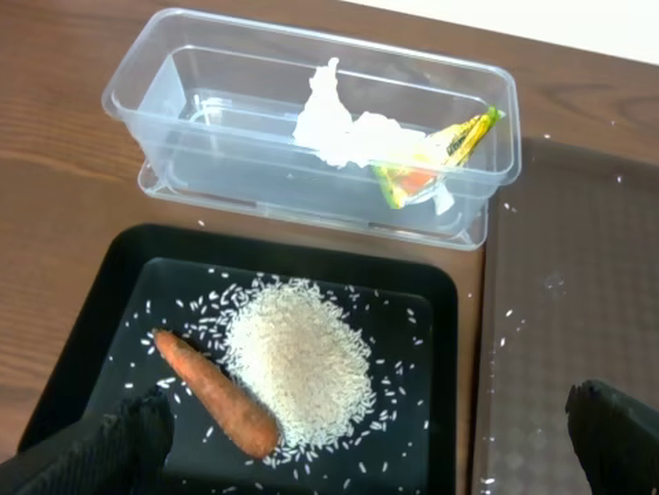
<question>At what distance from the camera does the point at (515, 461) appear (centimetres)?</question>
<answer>Relative to the camera, the point at (515, 461) sits at a depth of 31.8 cm.</answer>
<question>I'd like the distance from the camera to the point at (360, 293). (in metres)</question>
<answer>The point at (360, 293) is at a depth of 0.382 m.</answer>
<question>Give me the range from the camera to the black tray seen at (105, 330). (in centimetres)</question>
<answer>Relative to the camera, the black tray seen at (105, 330) sits at a depth of 35.0 cm.</answer>
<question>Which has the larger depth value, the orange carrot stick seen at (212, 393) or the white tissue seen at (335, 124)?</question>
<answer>Between the orange carrot stick seen at (212, 393) and the white tissue seen at (335, 124), the one lying at greater depth is the white tissue.</answer>
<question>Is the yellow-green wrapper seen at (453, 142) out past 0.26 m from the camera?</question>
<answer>Yes</answer>
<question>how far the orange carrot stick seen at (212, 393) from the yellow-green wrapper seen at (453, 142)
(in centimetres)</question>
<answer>A string stretched from the orange carrot stick seen at (212, 393) to the yellow-green wrapper seen at (453, 142) would measure 29.6 cm.</answer>
